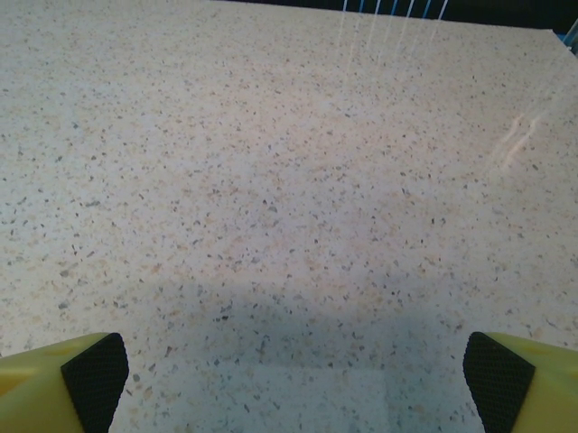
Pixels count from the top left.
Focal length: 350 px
Depth estimate for the spot at pixel x=163, y=96, please.
1: 57 mm
2: 123 mm
3: 262 mm
Answer: 3
Estimate the distance that separates the spot at pixel x=538, y=237 and the spot at pixel x=467, y=372.
1: 155 mm
2: 321 mm
Answer: 1
How far off is the spot at pixel x=107, y=67 from whoever took this picture?
1: 137 mm
2: 281 mm
3: 576 mm
4: 1184 mm
Answer: 2
What's the range from the camera to the spot at pixel x=88, y=182?
1: 207 mm
2: 122 mm
3: 72 mm
Answer: 1
depth from camera for the spot at pixel x=110, y=341
1: 87 mm
2: 59 mm
3: 129 mm
Answer: 1
Need the closer of the spot at pixel x=467, y=372 and the spot at pixel x=538, y=237 to the camera.
1: the spot at pixel x=538, y=237
2: the spot at pixel x=467, y=372
Answer: 2
Looking at this photo, what's the depth of the spot at pixel x=49, y=140?
1: 226 mm
2: 112 mm
3: 457 mm
4: 924 mm
Answer: 1
